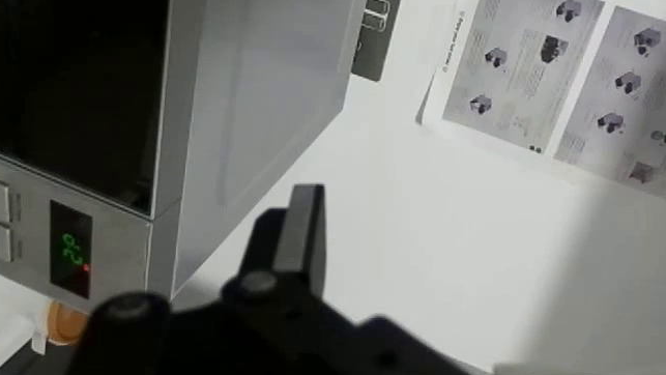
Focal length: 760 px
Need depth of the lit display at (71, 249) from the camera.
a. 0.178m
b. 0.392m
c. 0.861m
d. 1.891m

b

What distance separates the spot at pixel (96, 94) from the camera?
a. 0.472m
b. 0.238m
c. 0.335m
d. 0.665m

c

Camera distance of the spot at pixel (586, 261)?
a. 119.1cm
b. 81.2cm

b

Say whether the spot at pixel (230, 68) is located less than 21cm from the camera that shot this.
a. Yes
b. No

b

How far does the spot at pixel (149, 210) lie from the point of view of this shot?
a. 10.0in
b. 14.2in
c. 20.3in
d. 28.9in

b

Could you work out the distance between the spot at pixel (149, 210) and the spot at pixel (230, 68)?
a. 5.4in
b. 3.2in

b

